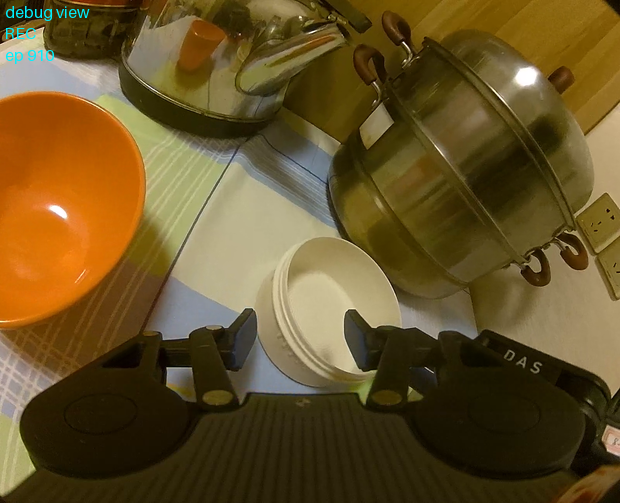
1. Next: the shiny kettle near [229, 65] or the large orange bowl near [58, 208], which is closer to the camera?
large orange bowl
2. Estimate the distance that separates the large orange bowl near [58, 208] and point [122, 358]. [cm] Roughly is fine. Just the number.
15
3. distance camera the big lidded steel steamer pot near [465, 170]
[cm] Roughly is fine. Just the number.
21
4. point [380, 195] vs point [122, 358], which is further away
point [380, 195]
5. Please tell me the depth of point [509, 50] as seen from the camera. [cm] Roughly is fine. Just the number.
17
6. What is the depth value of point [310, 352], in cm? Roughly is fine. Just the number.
17
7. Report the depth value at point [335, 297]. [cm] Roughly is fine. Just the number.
27
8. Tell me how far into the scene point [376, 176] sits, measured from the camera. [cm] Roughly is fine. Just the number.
27
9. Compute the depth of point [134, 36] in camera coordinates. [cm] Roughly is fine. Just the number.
21
